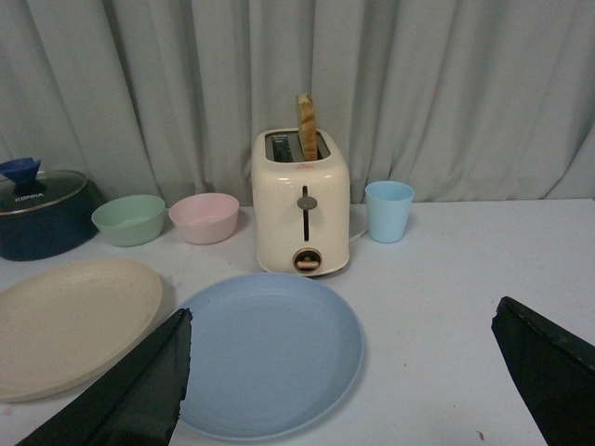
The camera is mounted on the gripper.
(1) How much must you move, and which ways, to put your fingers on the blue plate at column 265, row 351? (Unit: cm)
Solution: Left by 4.6 centimeters, down by 26.4 centimeters, forward by 21.8 centimeters
